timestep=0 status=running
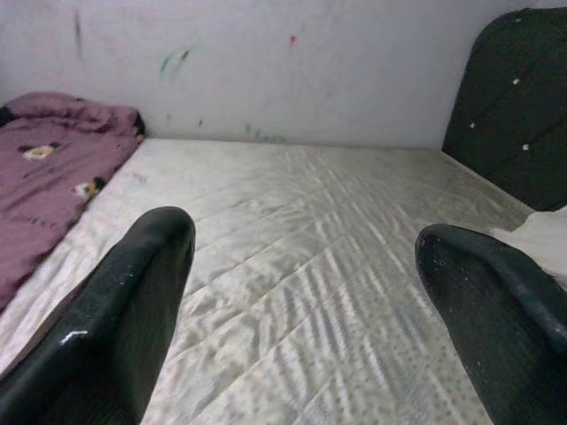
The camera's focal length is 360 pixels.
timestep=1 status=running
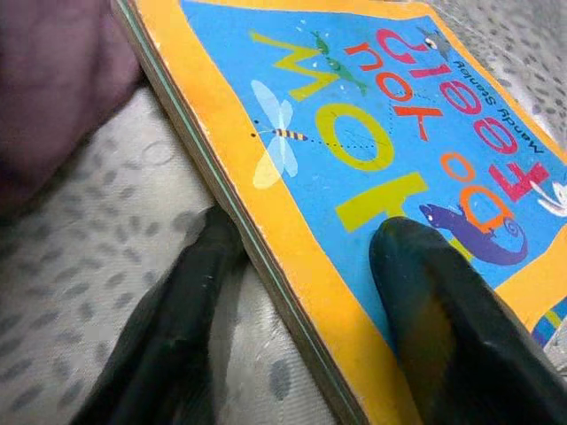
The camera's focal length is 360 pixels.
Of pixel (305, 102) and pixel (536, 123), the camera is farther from pixel (536, 123).
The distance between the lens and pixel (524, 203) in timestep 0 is 1.11 m.
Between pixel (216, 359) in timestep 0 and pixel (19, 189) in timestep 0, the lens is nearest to pixel (216, 359) in timestep 0.
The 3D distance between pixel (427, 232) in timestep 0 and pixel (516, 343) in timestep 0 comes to 0.04 m.
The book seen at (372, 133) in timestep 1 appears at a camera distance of 0.13 m.
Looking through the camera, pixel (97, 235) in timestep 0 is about 0.76 m away.
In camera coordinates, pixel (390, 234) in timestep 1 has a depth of 0.09 m.
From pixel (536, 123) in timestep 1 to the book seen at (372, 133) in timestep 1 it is 0.11 m.
